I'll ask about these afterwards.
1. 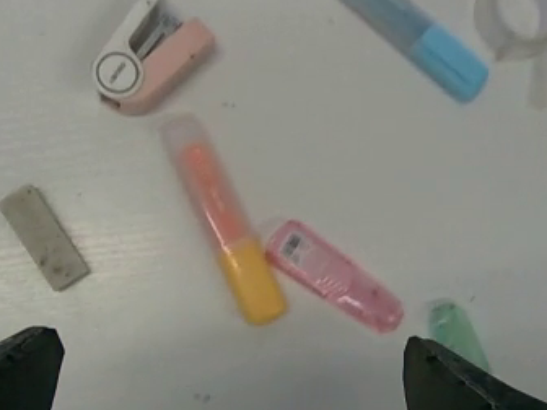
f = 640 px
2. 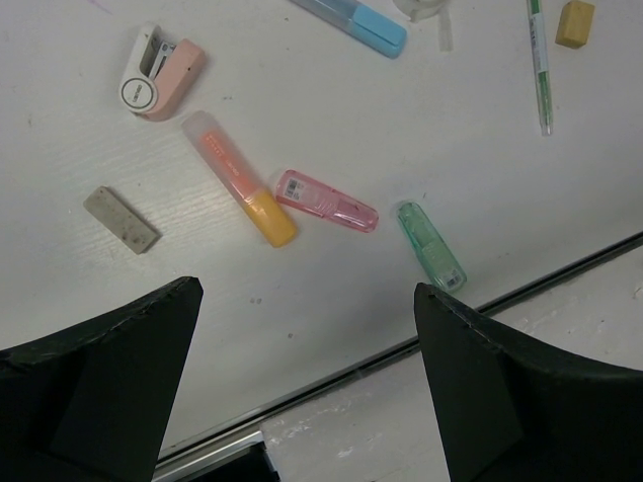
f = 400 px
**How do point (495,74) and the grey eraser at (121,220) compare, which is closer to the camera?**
The grey eraser at (121,220)

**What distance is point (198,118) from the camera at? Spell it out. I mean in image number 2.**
Twenty-nine centimetres

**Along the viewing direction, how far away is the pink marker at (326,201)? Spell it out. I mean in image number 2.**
Thirty-one centimetres

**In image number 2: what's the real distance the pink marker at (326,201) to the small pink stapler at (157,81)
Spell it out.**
Fifteen centimetres

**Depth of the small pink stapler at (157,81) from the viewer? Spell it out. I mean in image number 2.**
Twenty-eight centimetres

